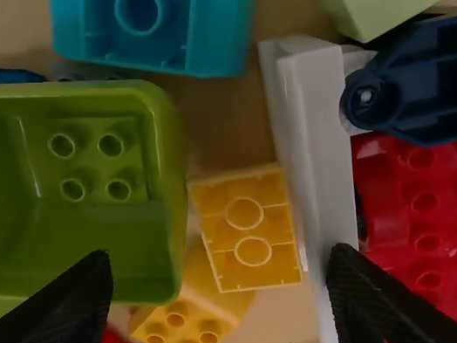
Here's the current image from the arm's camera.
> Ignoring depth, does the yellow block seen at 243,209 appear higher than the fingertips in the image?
Yes.
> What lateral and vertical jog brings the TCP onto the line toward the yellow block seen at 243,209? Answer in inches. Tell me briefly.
Shift it 0.3 inches right and 0.2 inches up.
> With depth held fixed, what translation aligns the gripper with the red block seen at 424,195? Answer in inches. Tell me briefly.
2.5 inches right and 0.4 inches up.
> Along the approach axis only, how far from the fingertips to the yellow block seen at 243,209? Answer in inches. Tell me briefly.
Roughly 0.8 inches.
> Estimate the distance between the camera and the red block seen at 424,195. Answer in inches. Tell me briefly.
Maybe 4.2 inches.
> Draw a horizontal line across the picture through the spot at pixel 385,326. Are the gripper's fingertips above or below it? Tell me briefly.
The gripper's fingertips appear above the spot at pixel 385,326 in the picture.
